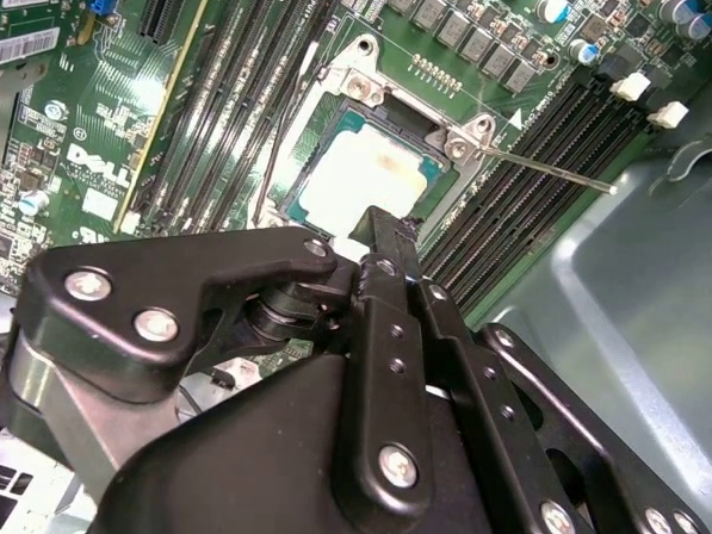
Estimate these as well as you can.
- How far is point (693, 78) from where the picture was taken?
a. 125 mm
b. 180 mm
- b
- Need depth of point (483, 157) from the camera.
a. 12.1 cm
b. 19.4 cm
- b
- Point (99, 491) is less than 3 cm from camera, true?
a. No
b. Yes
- a
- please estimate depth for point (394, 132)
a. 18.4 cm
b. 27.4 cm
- a
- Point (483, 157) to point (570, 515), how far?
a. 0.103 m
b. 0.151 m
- b
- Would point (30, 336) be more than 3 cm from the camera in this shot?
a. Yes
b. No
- a
